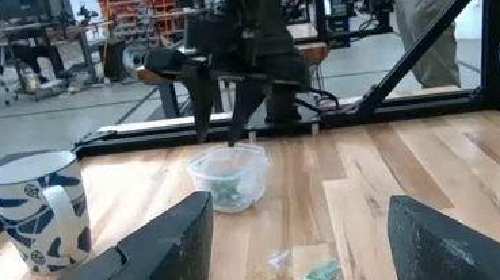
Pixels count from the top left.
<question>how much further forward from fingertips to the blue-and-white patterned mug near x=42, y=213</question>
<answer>26.5 centimeters</answer>
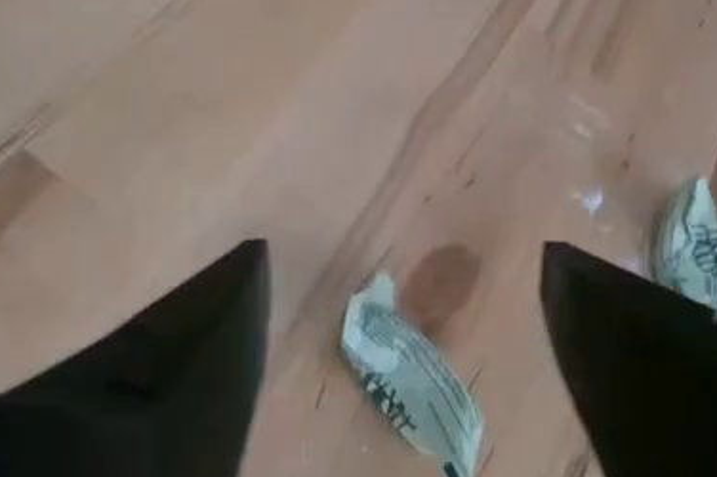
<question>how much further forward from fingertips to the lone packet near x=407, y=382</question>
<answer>2.5 centimeters</answer>
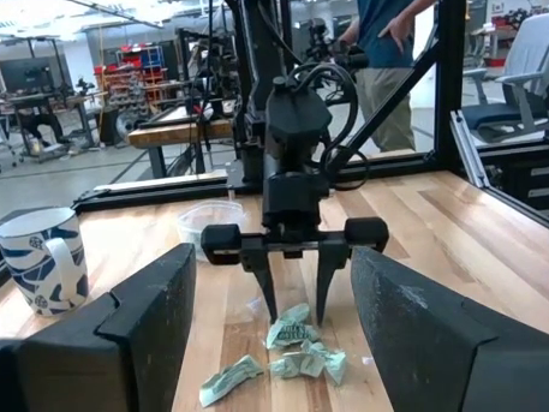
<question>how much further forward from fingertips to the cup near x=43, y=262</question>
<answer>26.5 centimeters</answer>
